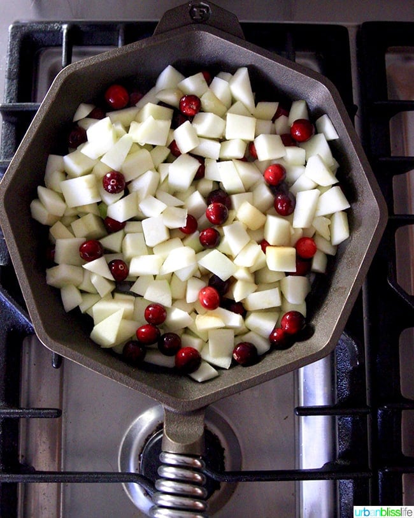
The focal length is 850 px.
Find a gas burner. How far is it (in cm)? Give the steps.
Location: (149, 452)
Endpoints: (119, 452), (240, 457)
Span in pixels = √((240 − 119)² + (457 − 452)²) = 121 px
Physical span ≈ 10.0 cm
Distance from the camera = focal length × physical span ÷ span in pixels = 850 × 10.0 ÷ 121 = 70.2 cm
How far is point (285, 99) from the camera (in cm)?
72.3
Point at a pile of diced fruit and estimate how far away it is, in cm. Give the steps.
Location: (191, 221)
Endpoints: (66, 310), (326, 116)
Span in pixels = √((326 − 66)² + (310 − 116)²) = 324 px
Physical span ≈ 26.4 cm
Distance from the camera = focal length × physical span ÷ span in pixels = 850 × 26.4 ÷ 324 = 69.3 cm
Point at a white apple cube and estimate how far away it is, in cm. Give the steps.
Location: (242, 88)
Endpoints: (237, 69), (250, 113)
Span in pixels = √((250 − 237)² + (113 − 69)²) = 46 px
Physical span ≈ 3.7 cm
Distance from the camera = focal length × physical span ÷ span in pixels = 850 × 3.7 ÷ 46 = 68.4 cm
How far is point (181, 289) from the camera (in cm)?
69.8
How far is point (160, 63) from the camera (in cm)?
70.1
